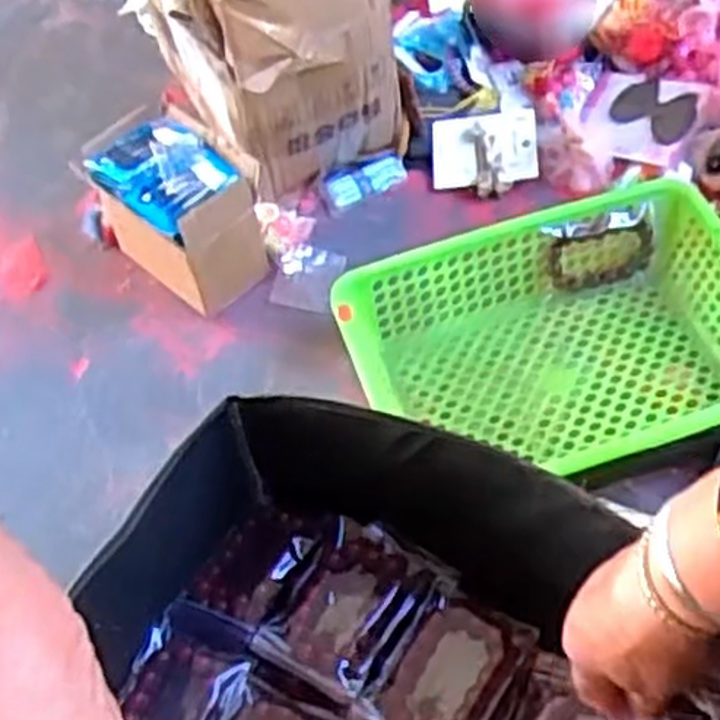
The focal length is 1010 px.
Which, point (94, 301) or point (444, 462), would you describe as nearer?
point (444, 462)

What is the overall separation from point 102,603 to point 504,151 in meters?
0.59

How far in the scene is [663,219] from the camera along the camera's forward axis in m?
0.88

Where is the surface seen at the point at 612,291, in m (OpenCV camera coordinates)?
(0.227, -0.061, 0.907)

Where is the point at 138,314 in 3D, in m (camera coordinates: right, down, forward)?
(-0.208, -0.042, 0.949)

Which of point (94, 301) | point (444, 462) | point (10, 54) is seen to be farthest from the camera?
point (10, 54)

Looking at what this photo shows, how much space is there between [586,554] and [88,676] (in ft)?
1.62

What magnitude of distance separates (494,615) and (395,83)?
1.699 feet

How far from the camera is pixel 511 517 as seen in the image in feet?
2.16

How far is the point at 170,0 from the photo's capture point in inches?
32.39

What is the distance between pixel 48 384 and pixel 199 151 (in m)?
0.25

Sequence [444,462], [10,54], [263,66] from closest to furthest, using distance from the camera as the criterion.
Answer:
1. [444,462]
2. [263,66]
3. [10,54]

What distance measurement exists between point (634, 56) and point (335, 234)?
350mm

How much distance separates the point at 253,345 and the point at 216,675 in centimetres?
33.2

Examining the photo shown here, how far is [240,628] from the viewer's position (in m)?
0.68

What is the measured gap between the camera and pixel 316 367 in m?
0.90

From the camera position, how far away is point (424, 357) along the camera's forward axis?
88.2 cm

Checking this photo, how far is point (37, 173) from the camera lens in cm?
106.8

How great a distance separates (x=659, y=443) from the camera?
753 mm

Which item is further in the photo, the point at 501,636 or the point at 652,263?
the point at 652,263

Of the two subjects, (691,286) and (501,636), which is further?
(691,286)

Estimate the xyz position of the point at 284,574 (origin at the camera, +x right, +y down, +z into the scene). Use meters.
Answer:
(-0.054, 0.151, 0.706)

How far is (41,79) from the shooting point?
116.6cm
